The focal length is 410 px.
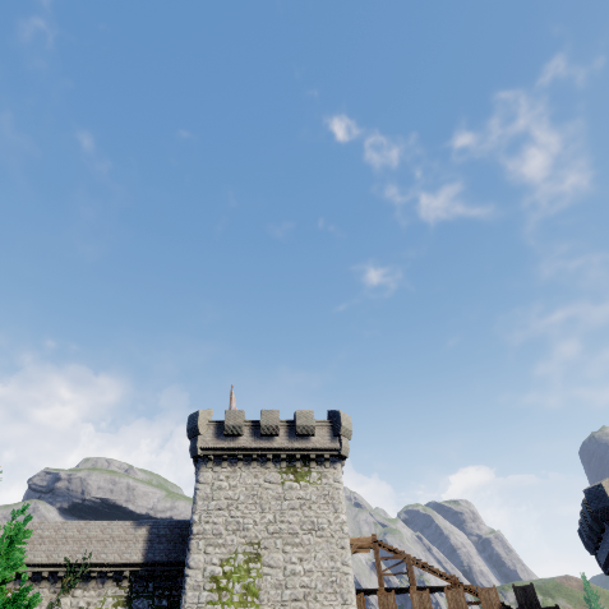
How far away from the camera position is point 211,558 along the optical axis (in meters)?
22.6

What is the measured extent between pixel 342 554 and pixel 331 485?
4.15 metres

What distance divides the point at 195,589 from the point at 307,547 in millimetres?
6783

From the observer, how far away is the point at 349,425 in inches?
1153

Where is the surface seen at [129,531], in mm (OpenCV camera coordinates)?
(-11715, 15579, 25293)

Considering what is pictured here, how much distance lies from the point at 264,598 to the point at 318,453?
911 centimetres

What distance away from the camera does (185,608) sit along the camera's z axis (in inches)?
818

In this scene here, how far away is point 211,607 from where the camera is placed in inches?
825

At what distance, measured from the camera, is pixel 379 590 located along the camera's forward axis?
24982 mm

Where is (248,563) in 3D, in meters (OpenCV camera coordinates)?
(-3.38, 15.70, 22.64)

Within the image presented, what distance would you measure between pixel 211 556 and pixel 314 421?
421 inches

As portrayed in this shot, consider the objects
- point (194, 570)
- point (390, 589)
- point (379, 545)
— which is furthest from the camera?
point (379, 545)

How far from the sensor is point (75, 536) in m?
24.7

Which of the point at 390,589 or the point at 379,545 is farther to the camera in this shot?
the point at 379,545

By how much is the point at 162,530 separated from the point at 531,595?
75.5 ft

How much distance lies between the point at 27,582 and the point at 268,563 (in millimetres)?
15218

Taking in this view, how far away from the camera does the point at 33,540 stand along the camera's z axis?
24326 millimetres

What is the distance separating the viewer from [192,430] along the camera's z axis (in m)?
27.7

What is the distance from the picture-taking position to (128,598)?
23105mm

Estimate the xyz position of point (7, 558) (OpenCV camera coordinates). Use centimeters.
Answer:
(-712, 621, 884)

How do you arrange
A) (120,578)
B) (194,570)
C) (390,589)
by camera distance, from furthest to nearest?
1. (390,589)
2. (120,578)
3. (194,570)

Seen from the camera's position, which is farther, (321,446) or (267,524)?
(321,446)

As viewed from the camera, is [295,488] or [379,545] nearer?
[295,488]
